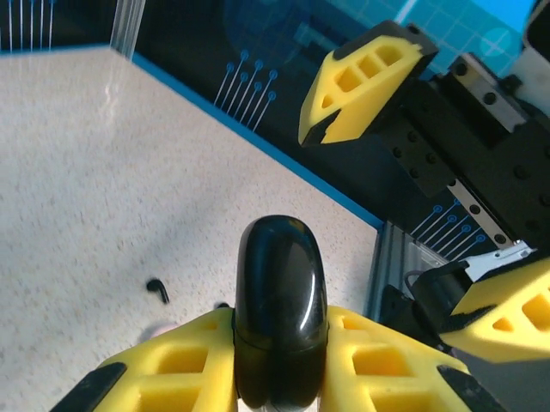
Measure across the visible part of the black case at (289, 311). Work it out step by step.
Real span: about 1.9 cm
Edge pixels: (235, 311), (326, 311)
Span in the image = 326 - 235 = 91 px
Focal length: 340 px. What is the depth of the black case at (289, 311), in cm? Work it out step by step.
Depth = focal length * real span / span in the image = 340 * 1.9 / 91 = 7.1 cm
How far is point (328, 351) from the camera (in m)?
0.07
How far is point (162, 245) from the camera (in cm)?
42.3
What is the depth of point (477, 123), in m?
0.17
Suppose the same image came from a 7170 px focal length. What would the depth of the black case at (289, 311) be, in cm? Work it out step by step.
Depth = focal length * real span / span in the image = 7170 * 1.9 / 91 = 149.7 cm
